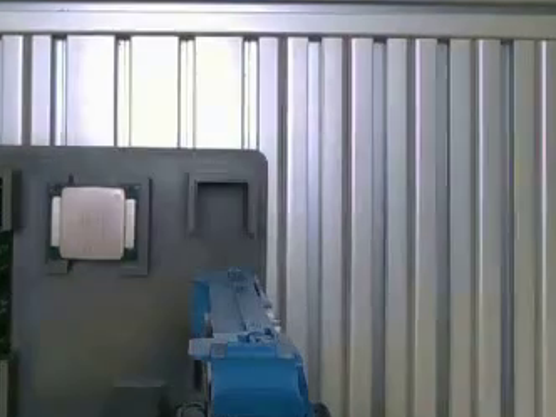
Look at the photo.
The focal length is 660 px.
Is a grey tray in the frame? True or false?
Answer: True.
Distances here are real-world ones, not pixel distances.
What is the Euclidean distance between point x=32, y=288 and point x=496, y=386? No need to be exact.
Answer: 0.29m.
